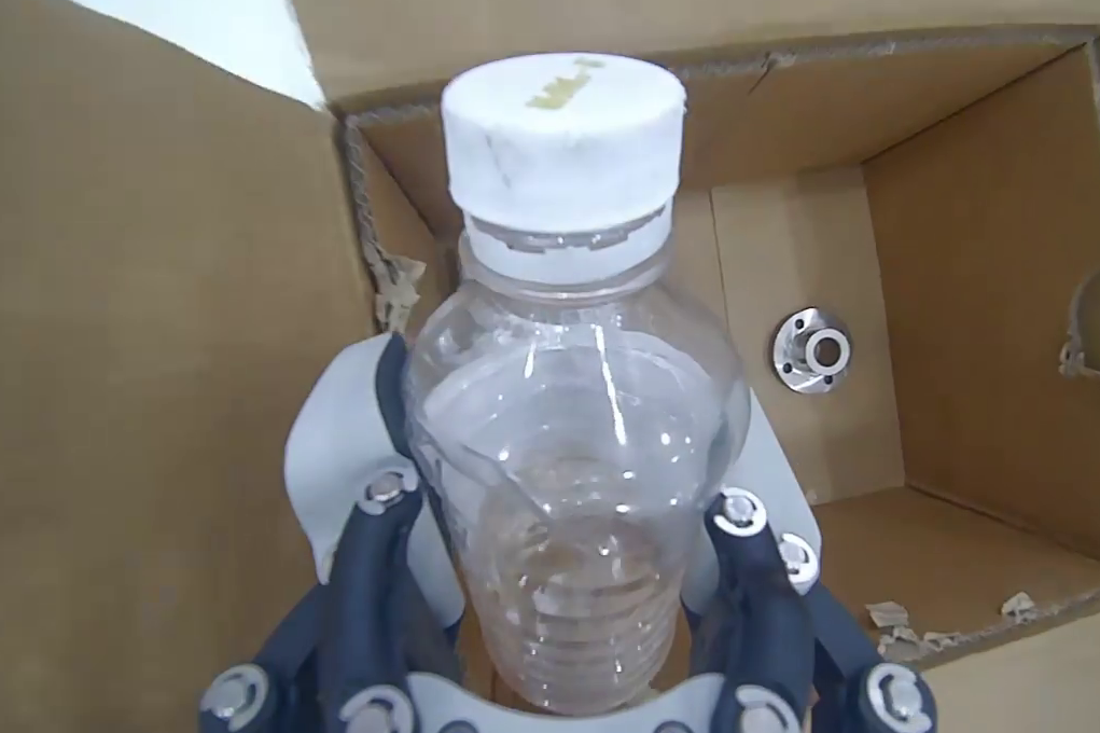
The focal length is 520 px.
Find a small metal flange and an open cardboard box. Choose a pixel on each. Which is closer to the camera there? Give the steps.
Small metal flange: at (815, 347), depth: about 34.9 cm
Open cardboard box: at (989, 324), depth: about 26.7 cm
Depths: 26.7 < 34.9
Answer: open cardboard box
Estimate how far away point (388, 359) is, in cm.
11.7
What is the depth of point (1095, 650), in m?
0.192
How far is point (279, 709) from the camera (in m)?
0.069
